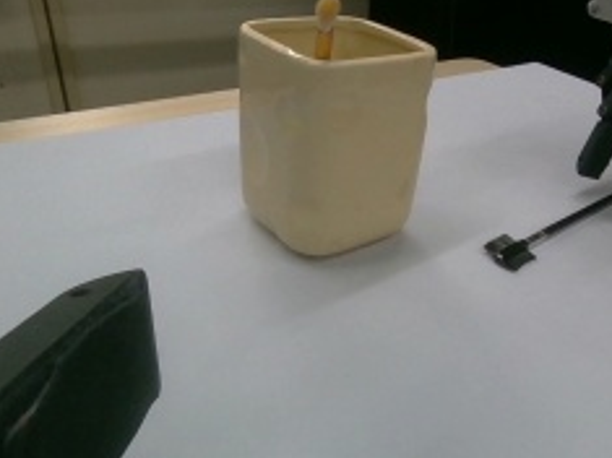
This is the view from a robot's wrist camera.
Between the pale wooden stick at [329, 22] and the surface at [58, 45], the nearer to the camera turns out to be the pale wooden stick at [329, 22].
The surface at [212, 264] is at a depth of 307 millimetres.
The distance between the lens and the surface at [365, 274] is 304 millimetres.
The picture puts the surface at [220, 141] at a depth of 439 millimetres.
